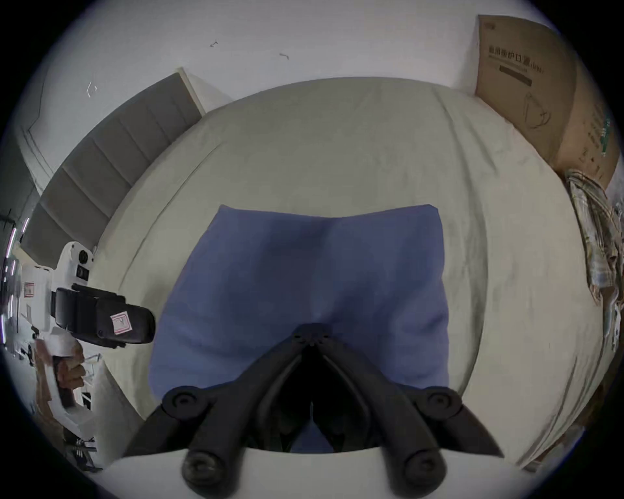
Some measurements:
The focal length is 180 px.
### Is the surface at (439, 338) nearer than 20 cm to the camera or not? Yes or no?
Yes

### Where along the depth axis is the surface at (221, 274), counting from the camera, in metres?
0.174 m or so.

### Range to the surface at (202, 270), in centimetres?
It's about 18.2 cm away.

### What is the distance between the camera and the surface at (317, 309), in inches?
5.5 in, roughly.

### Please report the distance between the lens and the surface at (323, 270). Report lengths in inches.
It's 6.0 in away.

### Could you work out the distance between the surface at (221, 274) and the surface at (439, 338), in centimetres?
roughly 20.5 cm

